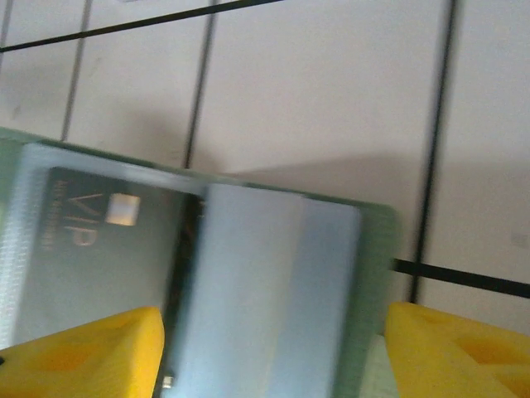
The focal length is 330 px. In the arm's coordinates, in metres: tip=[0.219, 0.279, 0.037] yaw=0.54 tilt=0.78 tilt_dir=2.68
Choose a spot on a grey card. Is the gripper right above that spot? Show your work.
Grey card: at (84, 236)
Where the gripper would land: (292, 315)
Offset right in the picture ≈ -0.066 m
Offset up in the picture ≈ 0.027 m
Picture right, in the arm's axes = (cos(yaw), sin(yaw)) = (cos(0.54), sin(0.54)) = (0.858, 0.514)
Picture up, in the arm's axes = (-sin(yaw), cos(yaw)) = (-0.514, 0.858)
Move = offset right × picture right + offset up × picture up = -0.066 × (0.858, 0.514) + 0.027 × (-0.514, 0.858) = (-0.071, -0.011) m
Target = tip + move = (0.219, 0.279) + (-0.071, -0.011) = (0.148, 0.268) m
Distance to move = √((-0.071)² + (-0.011)²) = 0.072 m
Lined up (within 0.02 m)? 0.072 ≥ 0.02, so no
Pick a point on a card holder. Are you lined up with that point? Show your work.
Card holder: at (281, 274)
Where the gripper would land: (292, 315)
Offset right in the picture ≈ -0.003 m
Offset up in the picture ≈ 0.012 m
Picture right, in the arm's axes = (cos(yaw), sin(yaw)) = (cos(0.54), sin(0.54)) = (0.858, 0.514)
Picture up, in the arm's axes = (-sin(yaw), cos(yaw)) = (-0.514, 0.858)
Move = offset right × picture right + offset up × picture up = -0.003 × (0.858, 0.514) + 0.012 × (-0.514, 0.858) = (-0.009, 0.009) m
Target = tip + move = (0.219, 0.279) + (-0.009, 0.009) = (0.210, 0.288) m
Distance to move = √((-0.009)² + 0.009²) = 0.013 m
Lined up (within 0.02 m)? 0.013 < 0.02, so yes
